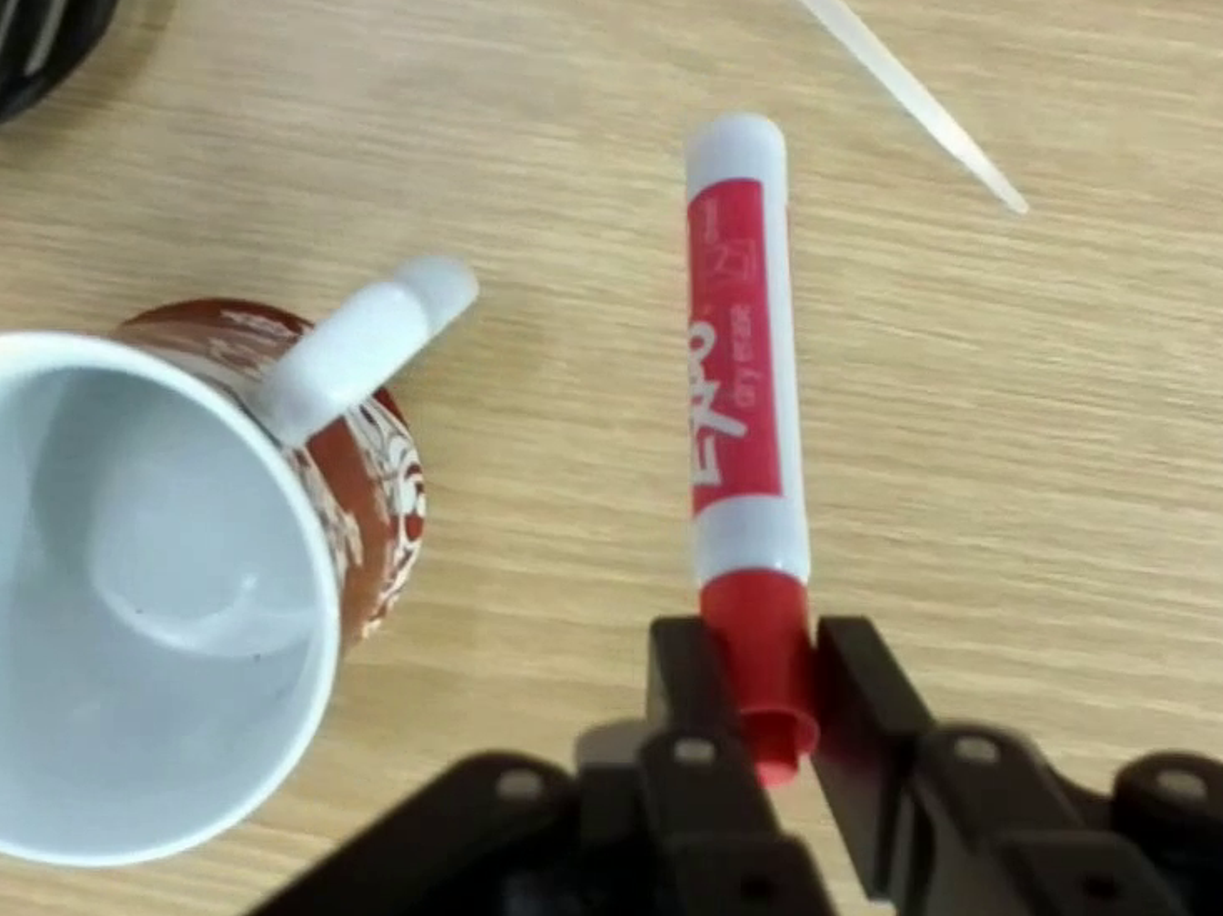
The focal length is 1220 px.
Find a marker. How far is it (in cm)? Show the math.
Position in the image: (744, 362)
Opposite edges: (692, 453), (799, 447)
Size in pixels = sqrt((799 - 692)**2 + (453 - 447)**2) = 107 px
Physical size ~ 1.5 cm
Distance from the camera = focal length * physical size / size in pixels = 1220 * 1.5 / 107 = 17.1 cm
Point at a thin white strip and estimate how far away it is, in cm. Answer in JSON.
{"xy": [900, 82], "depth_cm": 25.0}
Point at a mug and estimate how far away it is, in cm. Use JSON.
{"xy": [94, 596], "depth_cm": 28.7}
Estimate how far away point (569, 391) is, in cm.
27.3
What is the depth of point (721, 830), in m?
0.110
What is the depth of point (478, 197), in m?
0.263
